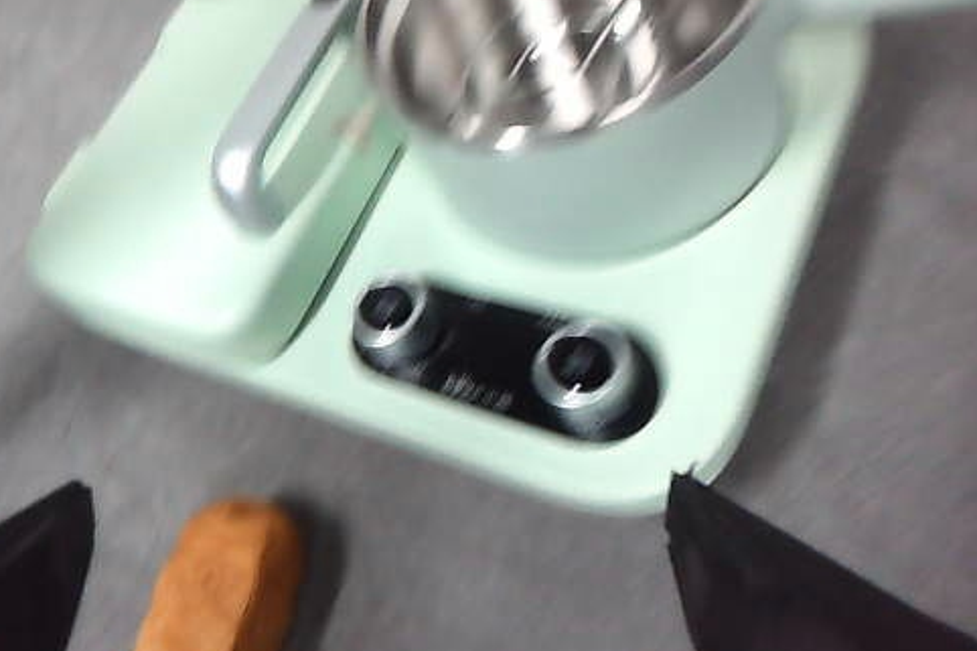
- how far is the mint-green steamer in front of gripper along the direction its pointing
Measure in cm.
- 30.6 centimeters
- how far is the tan potato in front of gripper along the direction its pointing
Measure in cm.
- 19.1 centimeters
- lateral offset of the tan potato from the gripper fingers (cm)?
- left: 6.6 centimeters
- Which direction, up or down in its own view, must the hand go to point right at the tan potato?
- down
- Which way, and how far, should the hand shift sideways to be centered on the mint-green steamer (cm)?
- left: 11.3 centimeters
